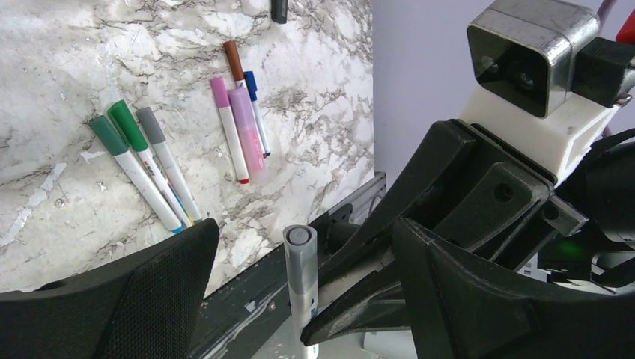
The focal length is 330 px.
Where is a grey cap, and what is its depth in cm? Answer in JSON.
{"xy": [146, 117], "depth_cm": 27.2}
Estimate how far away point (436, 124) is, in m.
0.16
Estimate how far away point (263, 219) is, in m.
0.44
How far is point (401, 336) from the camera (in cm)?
81.1
